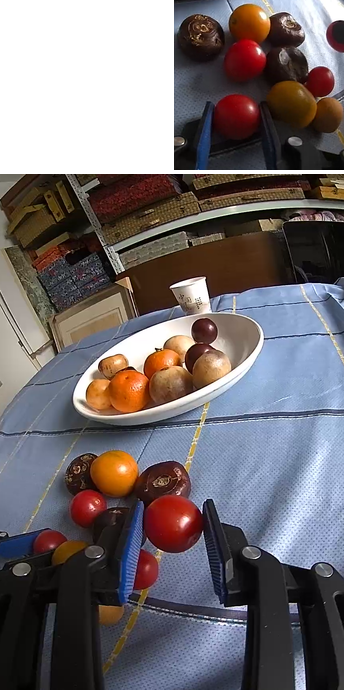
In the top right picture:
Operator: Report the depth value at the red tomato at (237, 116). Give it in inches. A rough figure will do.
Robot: approx. 4 in
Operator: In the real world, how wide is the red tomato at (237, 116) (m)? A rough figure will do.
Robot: approx. 0.03 m
